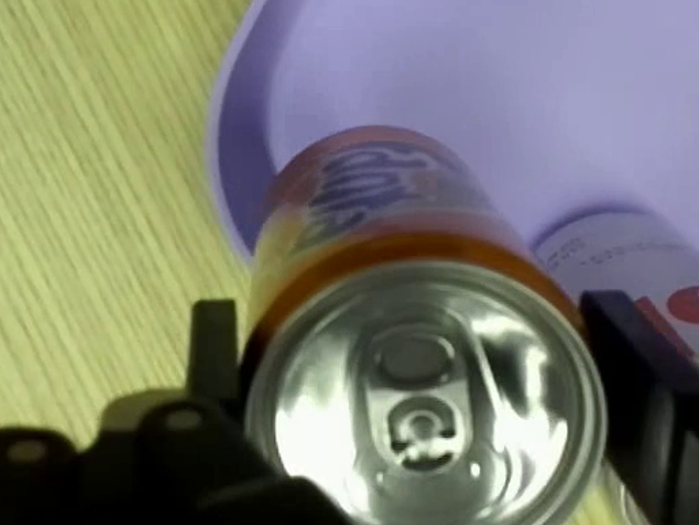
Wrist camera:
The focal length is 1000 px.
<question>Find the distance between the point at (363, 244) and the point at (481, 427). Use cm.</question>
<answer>3.2cm or so.</answer>
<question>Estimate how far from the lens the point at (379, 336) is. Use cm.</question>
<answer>The camera is 15.1cm from the point at (379, 336).</answer>
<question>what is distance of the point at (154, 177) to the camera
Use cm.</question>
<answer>Looks like 31.0cm.</answer>
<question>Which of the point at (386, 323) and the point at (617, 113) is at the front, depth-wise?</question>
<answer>The closer one is the point at (386, 323).</answer>
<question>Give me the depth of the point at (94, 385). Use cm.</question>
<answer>Maybe 33.2cm.</answer>
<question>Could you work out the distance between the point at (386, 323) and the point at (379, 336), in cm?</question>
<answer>Roughly 0.2cm in a straight line.</answer>
